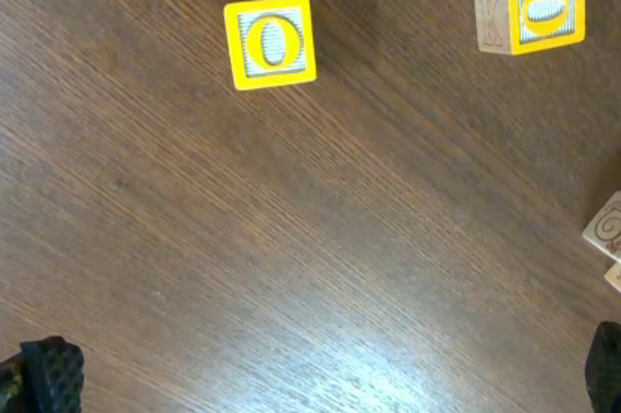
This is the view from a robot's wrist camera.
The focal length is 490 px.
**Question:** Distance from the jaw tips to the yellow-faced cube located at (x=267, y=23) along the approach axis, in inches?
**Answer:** 4.4

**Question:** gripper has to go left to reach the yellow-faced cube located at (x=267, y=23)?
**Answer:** yes

